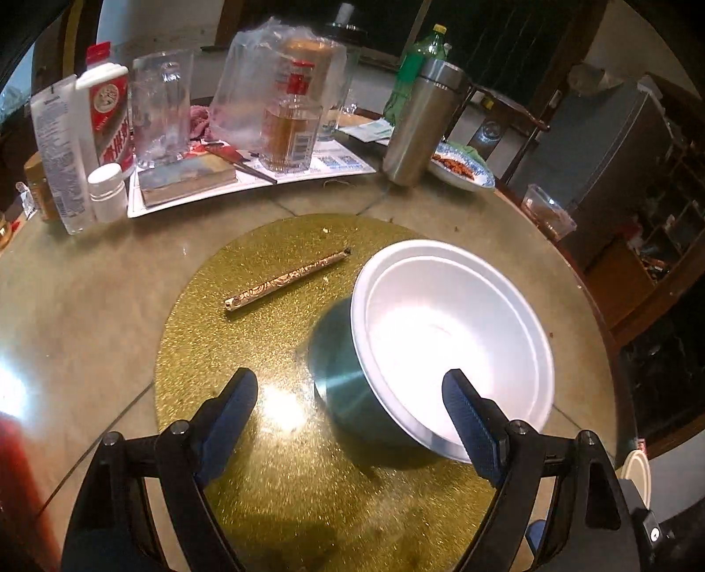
[request] Tell which is farther away: the surface at [250, 155] or the surface at [306, 115].
[reply] The surface at [250, 155] is deeper.
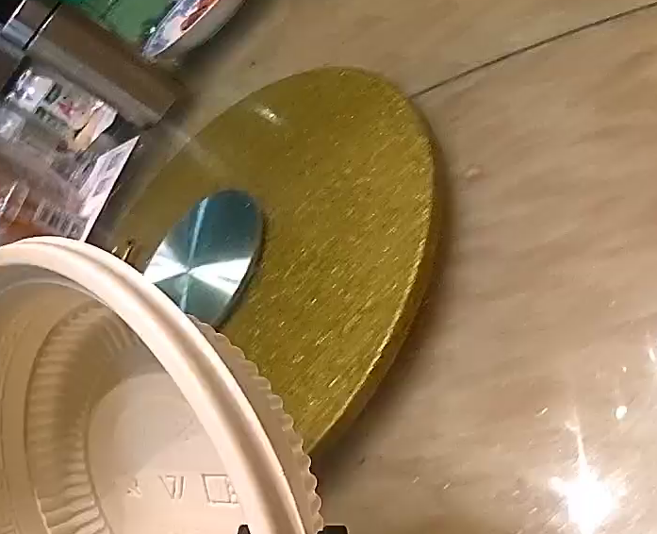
[request] Tell which is farther away: the surface at [384, 291] or the surface at [437, 502].
[reply] The surface at [384, 291] is deeper.
